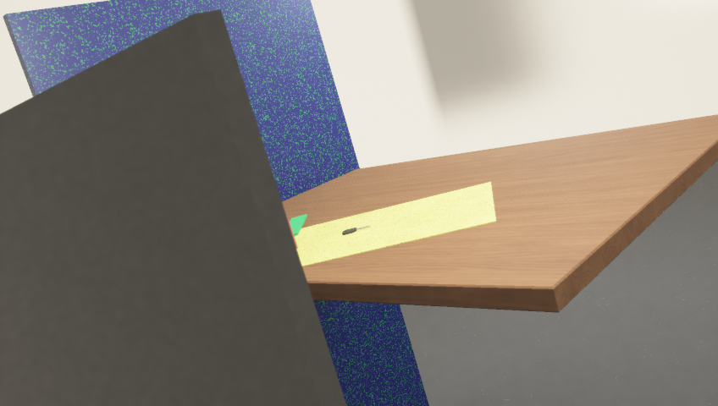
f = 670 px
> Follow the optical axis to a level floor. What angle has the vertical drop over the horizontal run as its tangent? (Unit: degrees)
10 deg
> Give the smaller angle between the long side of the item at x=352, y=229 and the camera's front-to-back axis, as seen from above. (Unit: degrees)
80 deg
